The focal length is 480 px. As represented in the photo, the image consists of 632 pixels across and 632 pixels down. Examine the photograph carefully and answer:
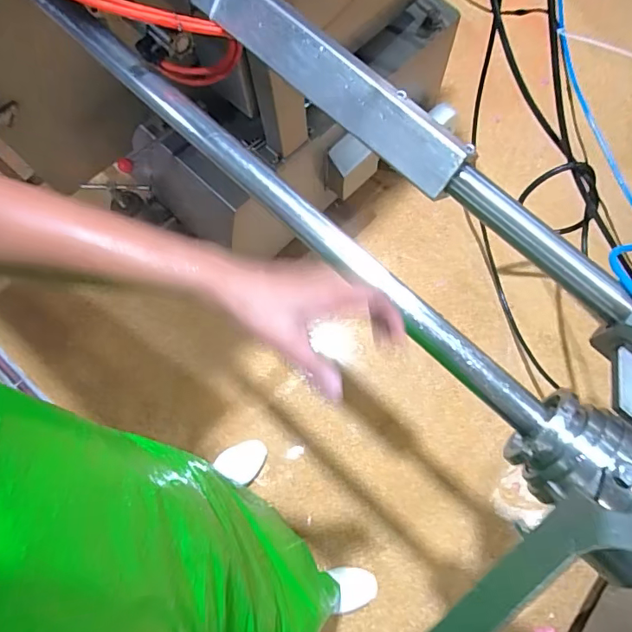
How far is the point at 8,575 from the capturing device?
0.201 m

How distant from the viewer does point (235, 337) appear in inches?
59.31

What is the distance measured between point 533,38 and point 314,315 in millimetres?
1665

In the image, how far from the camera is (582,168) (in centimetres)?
110.5

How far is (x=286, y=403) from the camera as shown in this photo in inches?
57.14

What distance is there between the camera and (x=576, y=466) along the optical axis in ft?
1.296

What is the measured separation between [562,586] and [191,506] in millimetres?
1292

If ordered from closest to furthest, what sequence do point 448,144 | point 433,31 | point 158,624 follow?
point 158,624, point 448,144, point 433,31

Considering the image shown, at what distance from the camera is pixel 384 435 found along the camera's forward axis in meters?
1.406

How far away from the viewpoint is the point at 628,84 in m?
1.555

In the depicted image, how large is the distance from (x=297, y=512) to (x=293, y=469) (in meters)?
0.115

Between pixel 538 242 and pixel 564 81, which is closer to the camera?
pixel 538 242

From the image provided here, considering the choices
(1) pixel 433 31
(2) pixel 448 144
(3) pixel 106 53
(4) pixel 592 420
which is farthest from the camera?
(1) pixel 433 31

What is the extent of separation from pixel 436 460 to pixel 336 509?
318mm

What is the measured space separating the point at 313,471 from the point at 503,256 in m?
0.910

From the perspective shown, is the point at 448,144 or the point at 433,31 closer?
the point at 448,144

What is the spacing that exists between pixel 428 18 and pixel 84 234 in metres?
1.160

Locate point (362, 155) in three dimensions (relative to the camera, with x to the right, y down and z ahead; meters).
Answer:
(0.122, -0.403, 1.208)

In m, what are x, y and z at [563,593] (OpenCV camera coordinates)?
(0.668, 0.746, 1.248)

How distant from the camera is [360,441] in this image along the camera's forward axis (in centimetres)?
140.8

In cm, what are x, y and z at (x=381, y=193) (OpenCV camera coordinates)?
(22.8, -41.5, 162.5)

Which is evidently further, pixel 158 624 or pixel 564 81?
pixel 564 81

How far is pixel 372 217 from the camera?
161.7 cm
